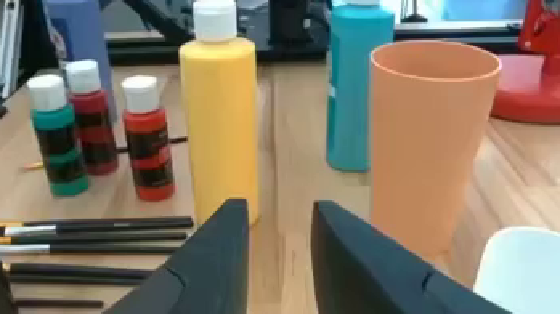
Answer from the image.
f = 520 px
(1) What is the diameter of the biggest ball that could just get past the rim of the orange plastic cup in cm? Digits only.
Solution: 7.0
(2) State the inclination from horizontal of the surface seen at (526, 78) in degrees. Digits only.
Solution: 1
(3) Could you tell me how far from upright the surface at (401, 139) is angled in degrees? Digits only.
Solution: 7
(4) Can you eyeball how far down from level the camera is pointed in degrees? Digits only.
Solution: 29
